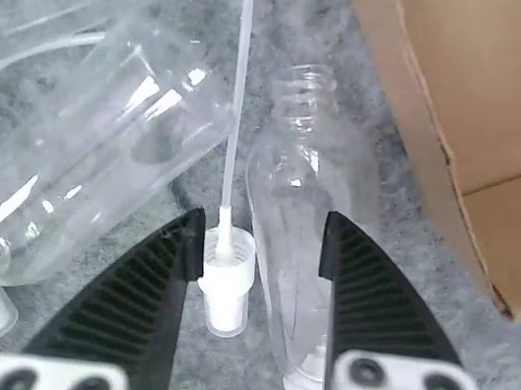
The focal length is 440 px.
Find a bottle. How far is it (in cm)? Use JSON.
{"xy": [142, 109], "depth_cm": 15.8}
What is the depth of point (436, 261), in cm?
18.3
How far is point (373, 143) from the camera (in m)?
0.163
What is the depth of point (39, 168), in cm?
16.6
